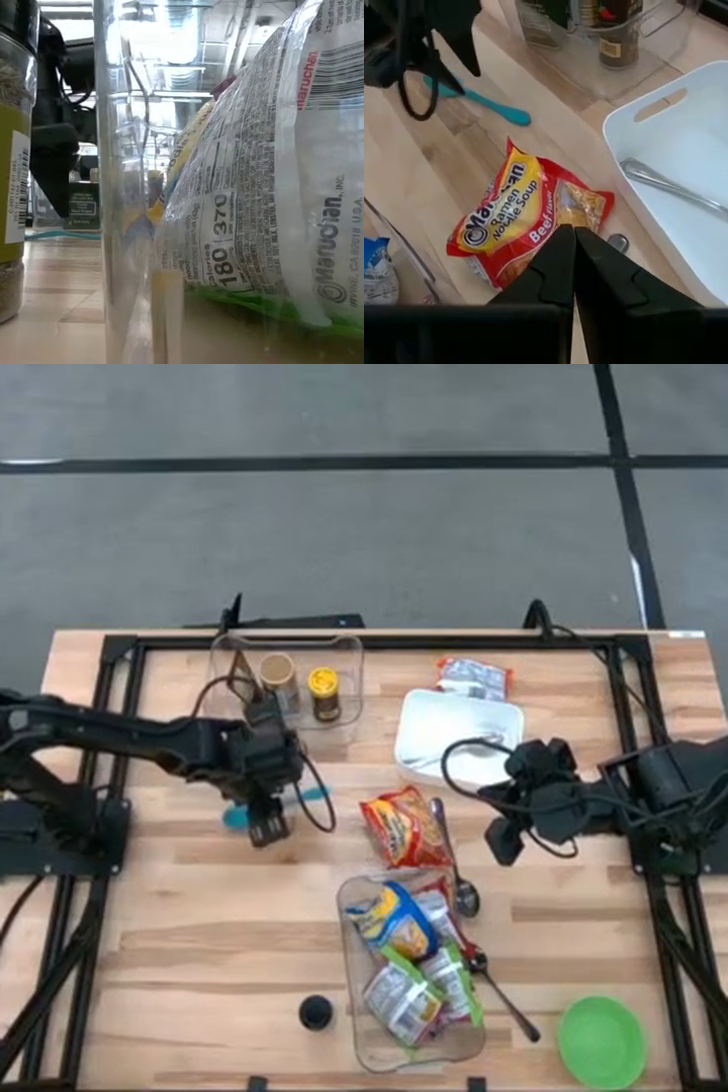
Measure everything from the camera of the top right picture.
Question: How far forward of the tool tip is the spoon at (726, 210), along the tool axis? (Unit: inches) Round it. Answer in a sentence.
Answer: The approach depth from the fingertips to the spoon at (726, 210) is about 7 inches.

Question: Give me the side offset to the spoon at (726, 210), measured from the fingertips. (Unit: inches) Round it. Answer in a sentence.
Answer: For the fingers to line up with the spoon at (726, 210), the hand should shift 6 inches right.

